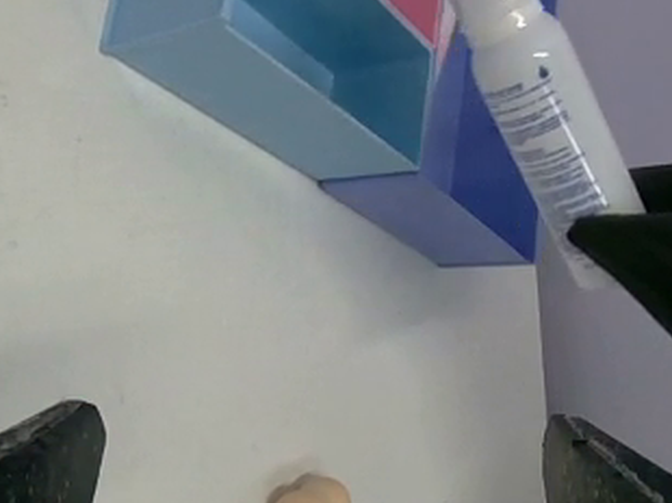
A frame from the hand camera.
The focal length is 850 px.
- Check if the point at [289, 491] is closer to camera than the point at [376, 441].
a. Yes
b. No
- a. Yes
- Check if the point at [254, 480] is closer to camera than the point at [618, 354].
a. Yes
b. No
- a. Yes
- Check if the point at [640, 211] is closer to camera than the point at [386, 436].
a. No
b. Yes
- b. Yes
